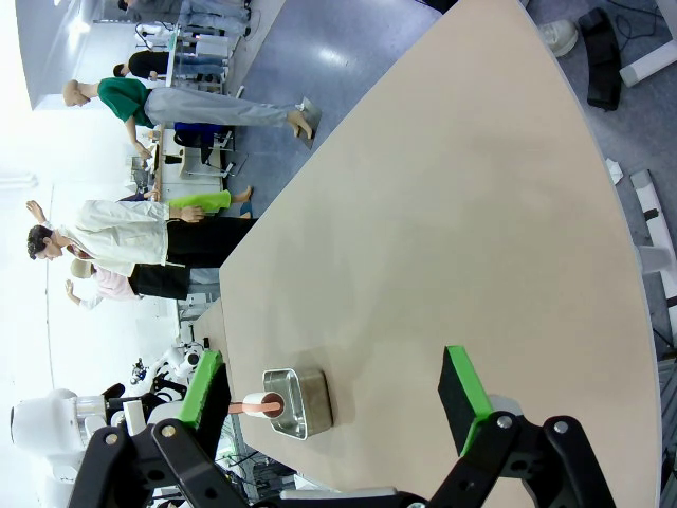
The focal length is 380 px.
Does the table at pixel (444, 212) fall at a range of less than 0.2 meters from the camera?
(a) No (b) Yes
a
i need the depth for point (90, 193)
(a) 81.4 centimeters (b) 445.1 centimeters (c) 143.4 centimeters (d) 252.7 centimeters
b
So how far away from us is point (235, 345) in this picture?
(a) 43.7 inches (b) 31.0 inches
a
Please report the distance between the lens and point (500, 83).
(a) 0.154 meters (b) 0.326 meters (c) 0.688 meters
b
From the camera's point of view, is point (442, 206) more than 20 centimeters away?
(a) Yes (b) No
a
